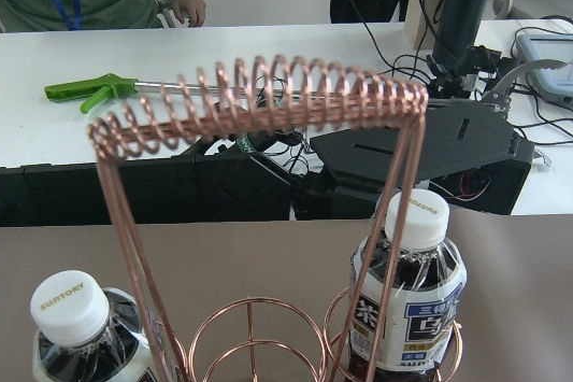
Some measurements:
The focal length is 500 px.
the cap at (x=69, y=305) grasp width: 30 mm.
